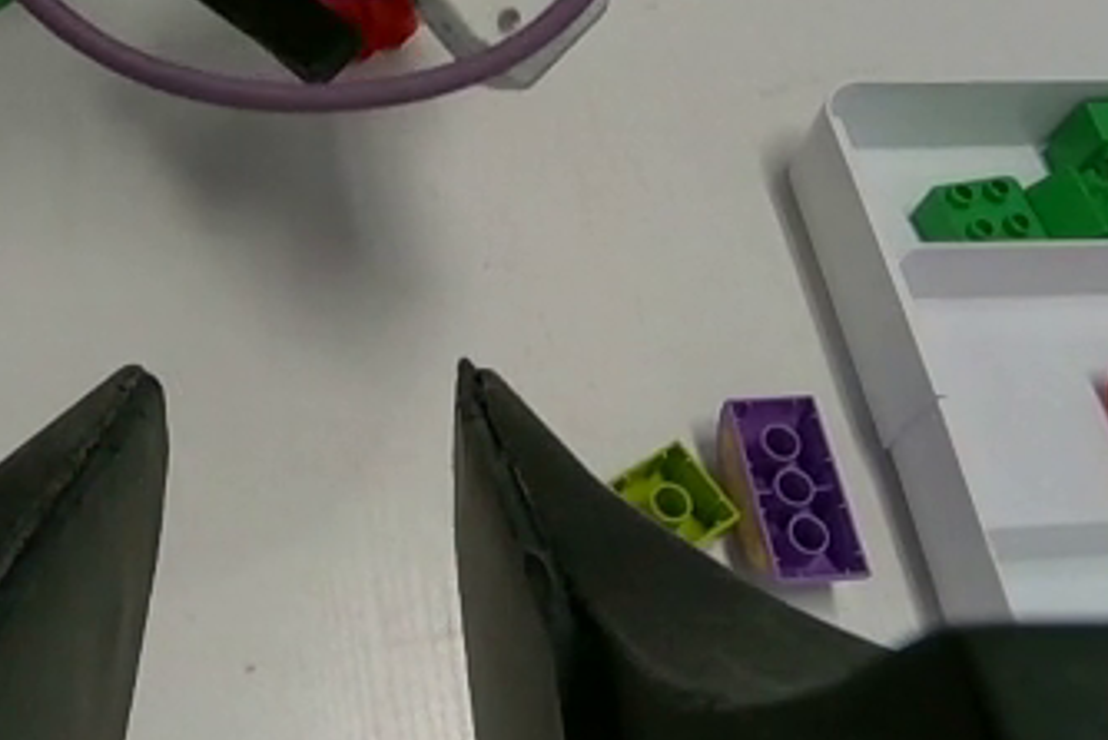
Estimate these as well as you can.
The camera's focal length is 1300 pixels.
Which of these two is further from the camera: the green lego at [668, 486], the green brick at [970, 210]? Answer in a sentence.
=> It's the green brick.
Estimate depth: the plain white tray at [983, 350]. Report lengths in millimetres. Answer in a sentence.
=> The plain white tray at [983, 350] sits about 478 mm away.
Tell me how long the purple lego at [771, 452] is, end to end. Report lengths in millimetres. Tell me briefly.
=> Approximately 63 mm.
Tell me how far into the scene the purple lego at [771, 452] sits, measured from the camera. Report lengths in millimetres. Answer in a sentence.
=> I'd say 424 mm.
